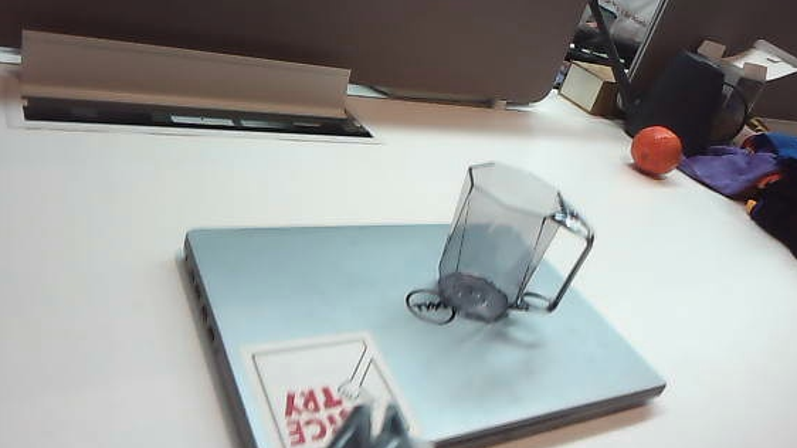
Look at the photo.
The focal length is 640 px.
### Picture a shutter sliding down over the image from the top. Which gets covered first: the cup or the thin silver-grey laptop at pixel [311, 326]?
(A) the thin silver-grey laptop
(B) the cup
B

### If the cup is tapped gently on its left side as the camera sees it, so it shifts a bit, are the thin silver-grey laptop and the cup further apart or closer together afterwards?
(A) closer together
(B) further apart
B

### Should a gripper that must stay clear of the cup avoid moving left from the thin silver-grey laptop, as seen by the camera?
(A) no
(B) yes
A

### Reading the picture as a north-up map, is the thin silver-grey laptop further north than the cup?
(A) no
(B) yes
A

